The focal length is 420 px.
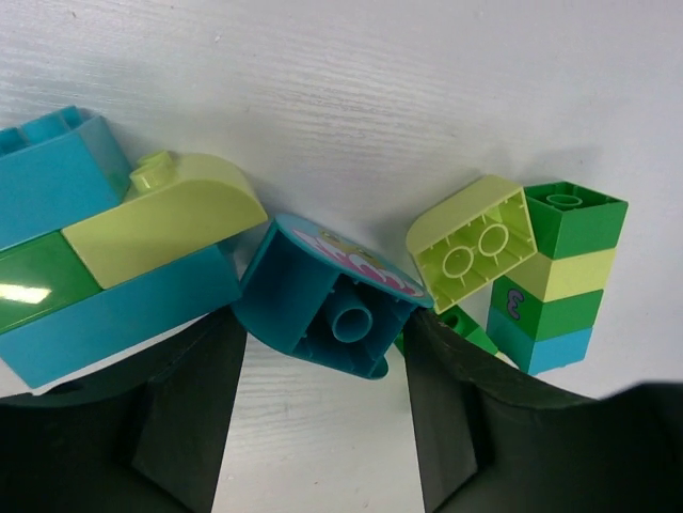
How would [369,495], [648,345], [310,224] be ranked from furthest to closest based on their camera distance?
1. [648,345]
2. [369,495]
3. [310,224]

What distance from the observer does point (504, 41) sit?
0.477ft

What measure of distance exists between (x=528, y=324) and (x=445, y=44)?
11.5cm

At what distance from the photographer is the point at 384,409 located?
0.21 metres

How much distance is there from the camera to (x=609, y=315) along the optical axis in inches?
9.17

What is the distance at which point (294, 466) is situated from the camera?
0.669 feet

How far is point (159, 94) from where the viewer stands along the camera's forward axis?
0.12 metres

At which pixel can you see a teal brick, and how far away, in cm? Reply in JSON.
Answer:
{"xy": [326, 305], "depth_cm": 12.6}

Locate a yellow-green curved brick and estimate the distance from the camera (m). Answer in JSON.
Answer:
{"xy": [171, 219], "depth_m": 0.106}

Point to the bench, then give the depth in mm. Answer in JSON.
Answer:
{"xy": [374, 75], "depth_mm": 136}

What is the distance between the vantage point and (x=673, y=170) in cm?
20.0

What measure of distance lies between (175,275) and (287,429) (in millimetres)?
110

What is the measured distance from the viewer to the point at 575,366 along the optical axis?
0.797 feet

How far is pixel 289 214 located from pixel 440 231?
54 mm

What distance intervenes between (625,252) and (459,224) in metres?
0.13

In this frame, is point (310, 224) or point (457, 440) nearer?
point (457, 440)

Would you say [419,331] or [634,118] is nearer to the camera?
[419,331]

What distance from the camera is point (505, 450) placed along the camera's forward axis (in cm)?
5.7

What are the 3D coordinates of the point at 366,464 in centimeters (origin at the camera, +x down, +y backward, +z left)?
(10.7, -22.0, -1.6)

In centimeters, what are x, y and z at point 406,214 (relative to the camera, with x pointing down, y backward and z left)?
(-1.9, -16.3, -2.7)
